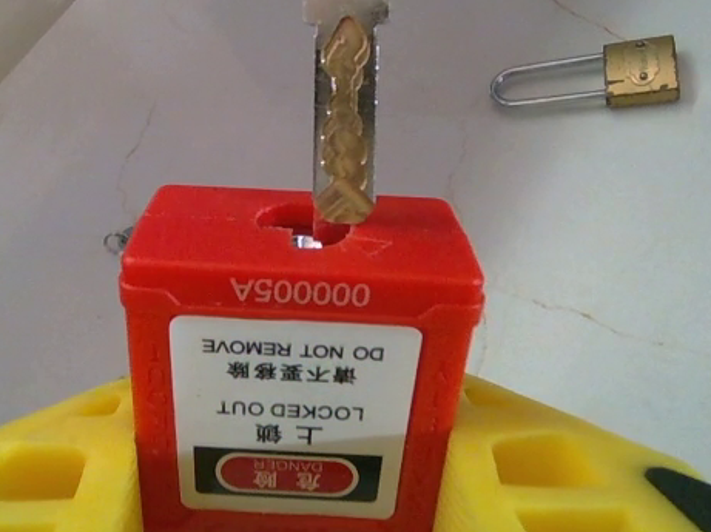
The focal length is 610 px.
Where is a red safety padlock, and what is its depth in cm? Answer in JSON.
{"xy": [304, 279], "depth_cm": 6.3}
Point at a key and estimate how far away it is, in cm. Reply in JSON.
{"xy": [343, 110], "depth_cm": 6.8}
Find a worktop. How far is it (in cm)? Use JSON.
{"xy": [651, 309], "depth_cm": 20.1}
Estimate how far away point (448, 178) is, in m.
0.268
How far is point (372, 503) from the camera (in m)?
0.073
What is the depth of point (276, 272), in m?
0.063
